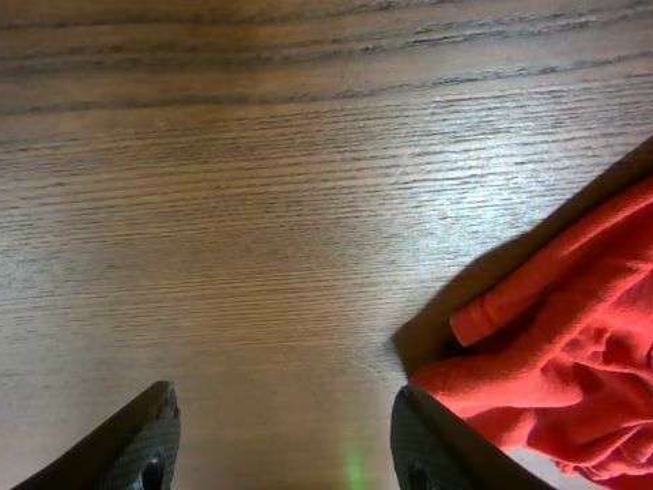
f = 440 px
How far is the point at <408, 134> to the desk at pixel <261, 204>?
[A] 4.9 cm
[B] 7.5 cm
A
is the point at <304, 214> closer than 8 cm to the camera
[A] No
[B] Yes
A
Is the desk at pixel <261, 204> at less than 30 cm from the camera?
[A] No
[B] Yes
B
